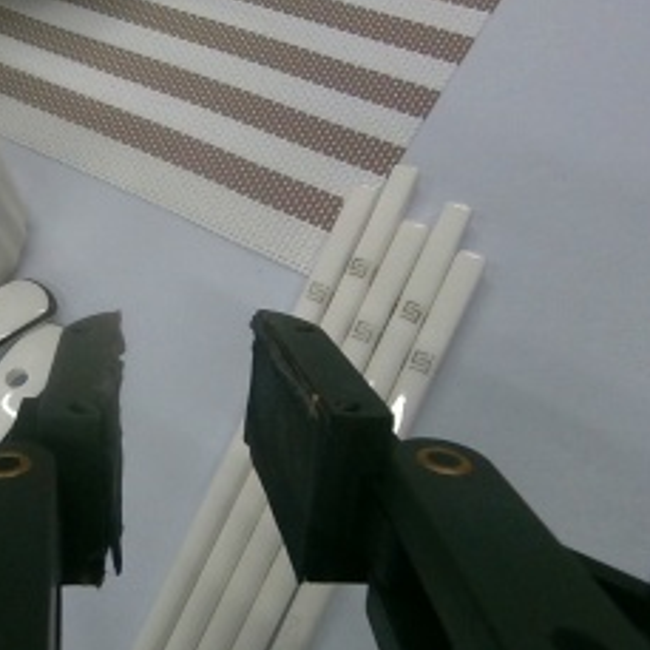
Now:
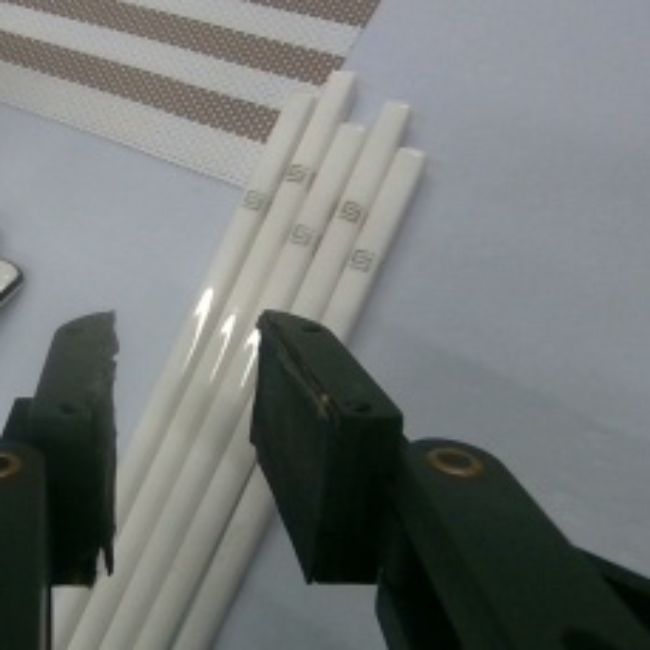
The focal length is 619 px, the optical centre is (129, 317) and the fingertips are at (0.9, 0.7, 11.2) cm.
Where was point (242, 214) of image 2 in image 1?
[305, 304]
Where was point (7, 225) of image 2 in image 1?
[69, 292]
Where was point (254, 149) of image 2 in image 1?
[314, 234]
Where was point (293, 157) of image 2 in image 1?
[356, 250]
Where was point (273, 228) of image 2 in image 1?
[335, 322]
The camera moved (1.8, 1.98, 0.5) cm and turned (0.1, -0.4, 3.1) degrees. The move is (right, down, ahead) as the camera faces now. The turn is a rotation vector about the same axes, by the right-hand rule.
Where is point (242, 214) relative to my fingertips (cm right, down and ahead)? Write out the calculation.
Match in image 1: (305, 304)
Lens distortion: small
Corrected for the turn = (305, 304) rotated by (-0.1, 0.4, -3.1) degrees = (309, 295)
Parallax in y = 295 - 214 = 81 px
Pixels from centre = 295 - 317 = -22 px
Depth = (focal length * move down - pixels from centre * move ahead) / parallax = (619 * 1.98 - (-22) * 0.5) / 81 = (1225.62 - (-11)) / 81 = 1236.62 / 81 = 15.3 cm
Right of the camera = (x - centre x) * depth / focal length = (242 - 129) * 15.3 / 619 = 2.8 cm
Down from the camera = (y - centre y) * depth / focal length = (214 - 317) * 15.3 / 619 = -2.5 cm
From the fingertips = (right, down, depth) - fingertips = (2.8, -2.5, 15.3) - (0.9, 0.7, 11.2) = (1.9, -3.2, 4.1) cm
Between the fingers? no
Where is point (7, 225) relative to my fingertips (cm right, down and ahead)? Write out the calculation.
Match in image 1: (69, 292)
Lens distortion: small
Corrected for the turn = (69, 292) rotated by (-0.1, 0.4, -3.1) degrees = (72, 296)
Parallax in y = 296 - 225 = 71 px
Pixels from centre = 296 - 317 = -21 px
Depth = (focal length * move down - pixels from centre * move ahead) / parallax = (619 * 1.98 - (-21) * 0.5) / 71 = (1225.62 - (-10.5)) / 71 = 1236.12 / 71 = 17.4 cm
Right of the camera = (x - centre x) * depth / focal length = (7 - 129) * 17.4 / 619 = -3.4 cm
Down from the camera = (y - centre y) * depth / focal length = (225 - 317) * 17.4 / 619 = -2.6 cm
From the fingertips = (right, down, depth) - fingertips = (-3.4, -2.6, 17.4) - (0.9, 0.7, 11.2) = (-4.3, -3.3, 6.2) cm
Between the fingers? no
